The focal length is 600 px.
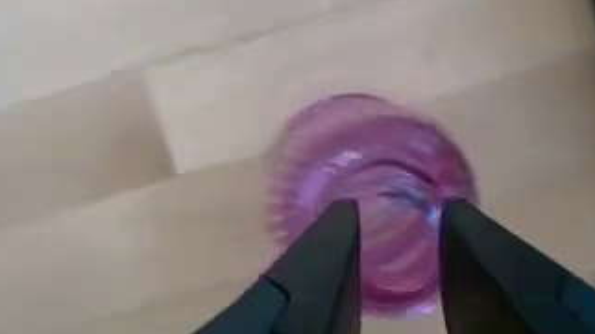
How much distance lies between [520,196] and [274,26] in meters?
0.13

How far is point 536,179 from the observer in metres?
0.25

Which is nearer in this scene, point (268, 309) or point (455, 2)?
point (268, 309)

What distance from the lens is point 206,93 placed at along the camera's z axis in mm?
248

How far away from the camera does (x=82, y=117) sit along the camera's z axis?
24.9 cm

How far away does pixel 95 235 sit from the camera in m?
0.26

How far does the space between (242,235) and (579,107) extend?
0.15 meters

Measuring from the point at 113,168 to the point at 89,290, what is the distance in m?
0.05

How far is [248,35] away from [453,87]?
8.8 centimetres

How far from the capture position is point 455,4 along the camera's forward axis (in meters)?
0.24

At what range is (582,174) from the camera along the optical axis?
25.2 centimetres

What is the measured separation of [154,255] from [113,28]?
9.4 cm

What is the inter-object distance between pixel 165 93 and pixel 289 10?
0.06 m

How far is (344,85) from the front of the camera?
0.25m

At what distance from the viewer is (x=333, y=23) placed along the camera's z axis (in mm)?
244

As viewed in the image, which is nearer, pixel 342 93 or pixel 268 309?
pixel 268 309

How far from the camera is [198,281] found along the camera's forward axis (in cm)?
25.8

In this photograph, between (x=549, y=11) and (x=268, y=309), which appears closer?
(x=268, y=309)

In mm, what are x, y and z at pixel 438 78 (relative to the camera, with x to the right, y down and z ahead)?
(60, -37, 247)

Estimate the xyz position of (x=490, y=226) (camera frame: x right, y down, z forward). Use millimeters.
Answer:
(29, 9, 88)

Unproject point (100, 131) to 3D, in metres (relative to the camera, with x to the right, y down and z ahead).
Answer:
(-0.079, -0.015, 0.250)
